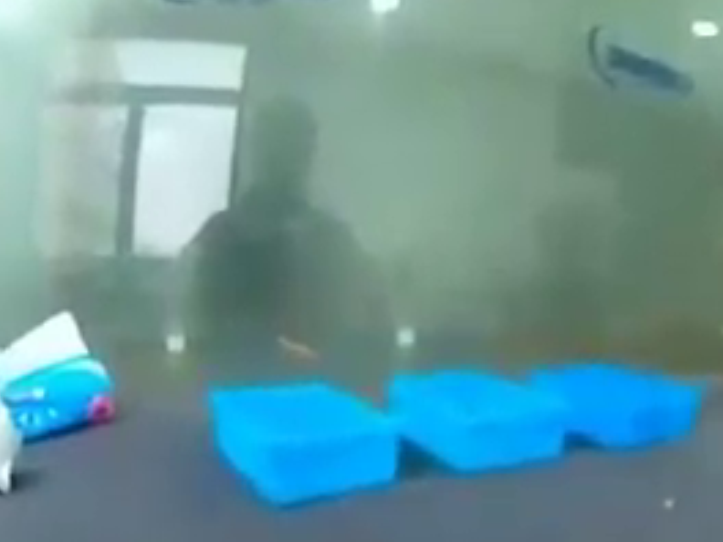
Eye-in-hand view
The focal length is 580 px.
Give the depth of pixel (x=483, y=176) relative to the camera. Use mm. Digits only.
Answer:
768
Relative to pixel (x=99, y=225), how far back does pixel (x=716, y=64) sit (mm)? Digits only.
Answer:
226
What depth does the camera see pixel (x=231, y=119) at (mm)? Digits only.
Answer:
686
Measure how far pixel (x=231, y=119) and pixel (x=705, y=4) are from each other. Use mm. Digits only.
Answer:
844
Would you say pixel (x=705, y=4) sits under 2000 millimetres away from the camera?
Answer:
yes
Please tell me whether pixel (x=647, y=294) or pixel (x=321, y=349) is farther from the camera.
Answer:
pixel (x=647, y=294)
